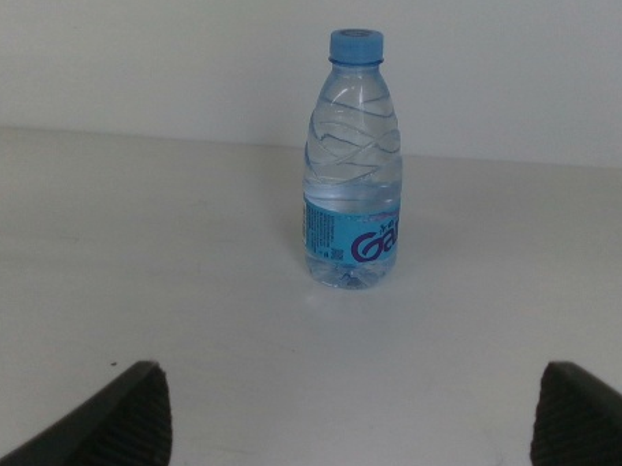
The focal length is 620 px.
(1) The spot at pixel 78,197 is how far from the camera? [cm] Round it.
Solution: 54 cm
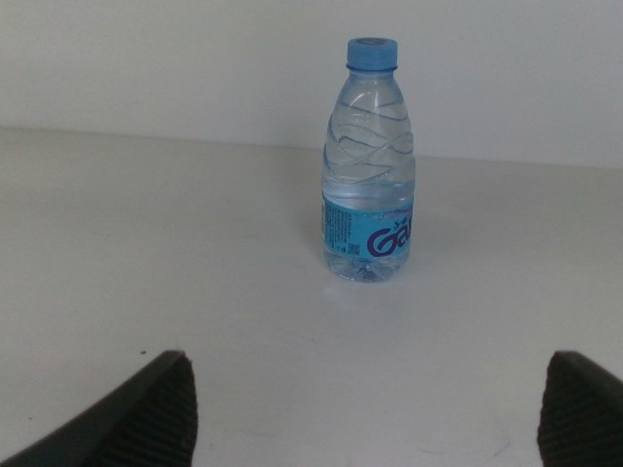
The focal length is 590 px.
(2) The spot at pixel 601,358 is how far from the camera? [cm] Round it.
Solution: 36 cm
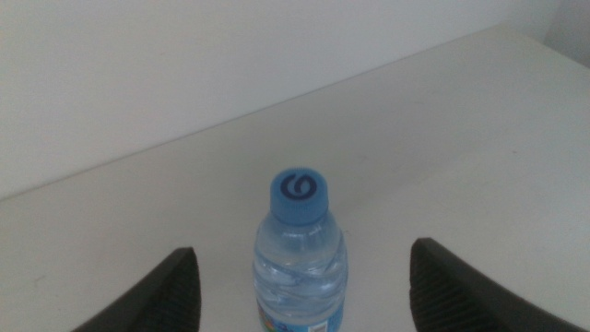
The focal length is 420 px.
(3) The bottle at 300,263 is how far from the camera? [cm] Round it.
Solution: 23 cm
